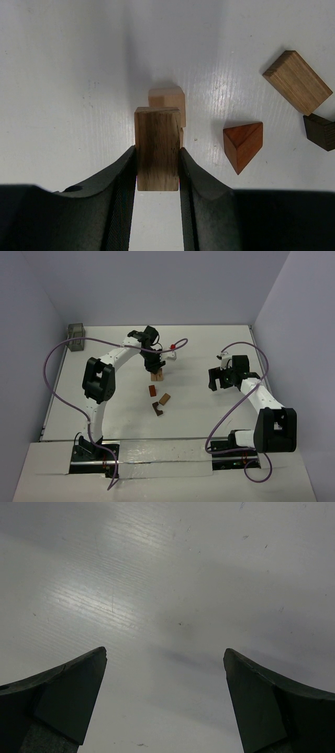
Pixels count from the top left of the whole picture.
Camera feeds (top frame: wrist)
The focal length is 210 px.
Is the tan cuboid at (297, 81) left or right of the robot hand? right
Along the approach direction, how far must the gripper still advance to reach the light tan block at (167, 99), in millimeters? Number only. 38
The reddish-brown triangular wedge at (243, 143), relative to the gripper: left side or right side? right
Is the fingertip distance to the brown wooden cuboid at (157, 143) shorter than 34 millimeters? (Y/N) Y
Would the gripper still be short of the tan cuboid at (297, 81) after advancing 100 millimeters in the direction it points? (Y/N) N
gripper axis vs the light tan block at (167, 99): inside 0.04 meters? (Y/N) Y
